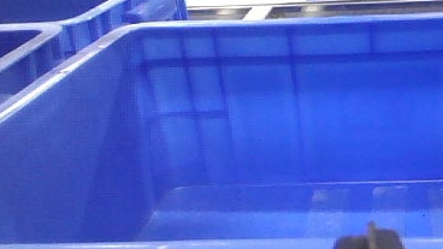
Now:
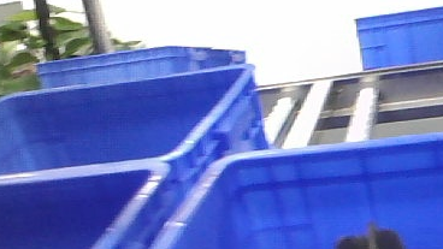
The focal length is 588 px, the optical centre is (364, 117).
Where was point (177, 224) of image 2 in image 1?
[58, 75]
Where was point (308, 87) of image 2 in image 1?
[246, 11]
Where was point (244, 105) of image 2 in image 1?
out of view
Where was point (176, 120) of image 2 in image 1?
hidden
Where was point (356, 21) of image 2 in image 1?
out of view
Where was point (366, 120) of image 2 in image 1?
hidden
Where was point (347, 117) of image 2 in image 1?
hidden
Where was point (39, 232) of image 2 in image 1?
out of view
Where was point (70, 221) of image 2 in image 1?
out of view
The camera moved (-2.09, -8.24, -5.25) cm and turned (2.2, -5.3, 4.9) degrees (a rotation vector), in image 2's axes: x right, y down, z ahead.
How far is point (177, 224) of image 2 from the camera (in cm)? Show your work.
In image 1: (58, 75)
Lens distortion: small
With the camera's turn undone = (58, 75) rotated by (-2.2, 5.3, -4.9) degrees = (123, 122)
Disparity in y = 122 − 224 = -102 px
Pixels from centre = 122 − 117 = 5 px
Depth = (focal length × move down − pixels from centre × move ahead) / disparity = (588 × (-8.24) − 5 × (-5.25)) / (-102) = (-4845.12 − (-26.25)) / (-102) = -4818.87 / (-102) = 47.2 cm
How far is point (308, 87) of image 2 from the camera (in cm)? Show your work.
In image 1: (246, 11)
Lens distortion: small
With the camera's turn undone = (246, 11) rotated by (-2.2, 5.3, -4.9) degrees = (295, 43)
Disparity in y = 43 − 87 = -44 px
Pixels from centre = 43 − 117 = -74 px
Depth = (focal length × move down − pixels from centre × move ahead) / disparity = (588 × (-8.24) − (-74) × (-5.25)) / (-44) = (-4845.12 − 388.5) / (-44) = -5233.62 / (-44) = 118.9 cm
